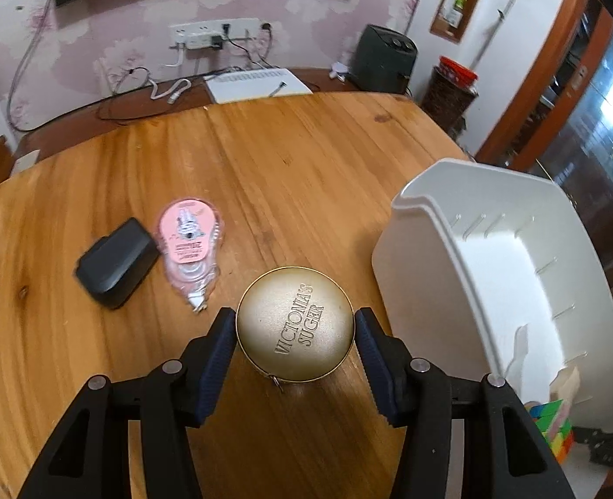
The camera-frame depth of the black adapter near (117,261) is 0.135 metres.
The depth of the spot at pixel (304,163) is 0.240 metres.
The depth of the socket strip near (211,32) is 0.689 metres.
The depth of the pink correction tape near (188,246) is 0.157 metres.
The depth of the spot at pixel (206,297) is 0.154 metres.
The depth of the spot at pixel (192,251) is 0.156 metres.
